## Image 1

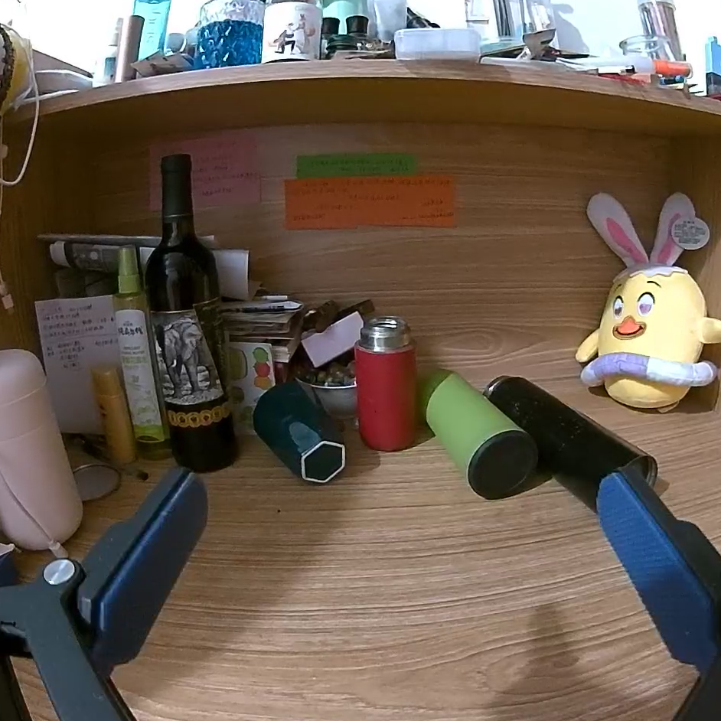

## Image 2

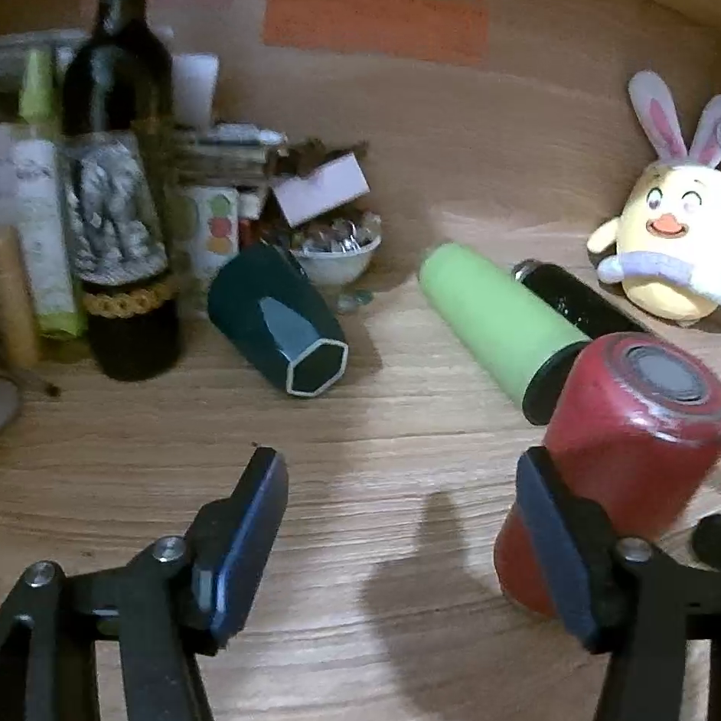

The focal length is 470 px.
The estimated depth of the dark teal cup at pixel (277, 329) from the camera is 11 in.
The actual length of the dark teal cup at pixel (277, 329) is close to 4 in.
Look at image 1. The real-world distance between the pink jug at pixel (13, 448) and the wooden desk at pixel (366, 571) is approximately 11 in.
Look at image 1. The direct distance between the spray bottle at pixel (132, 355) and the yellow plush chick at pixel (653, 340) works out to 22 in.
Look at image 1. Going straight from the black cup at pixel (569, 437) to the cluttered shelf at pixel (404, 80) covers 13 in.
